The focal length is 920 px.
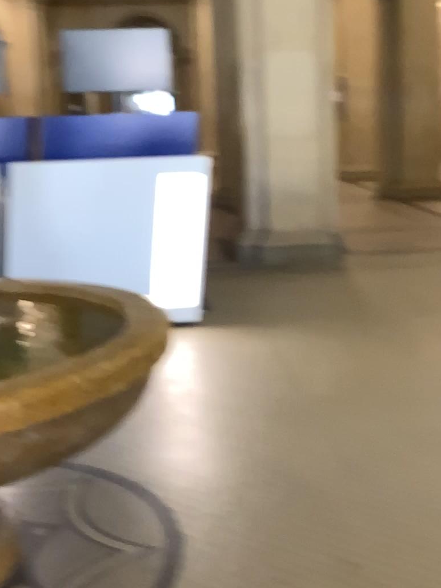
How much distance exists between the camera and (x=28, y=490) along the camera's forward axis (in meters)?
3.58

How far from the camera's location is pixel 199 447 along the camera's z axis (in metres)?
4.04

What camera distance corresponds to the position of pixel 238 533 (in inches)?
127

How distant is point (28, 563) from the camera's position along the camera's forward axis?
3.11 metres

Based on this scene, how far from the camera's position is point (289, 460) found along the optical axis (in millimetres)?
3858

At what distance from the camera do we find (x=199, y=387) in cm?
485

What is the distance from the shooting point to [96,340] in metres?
3.17
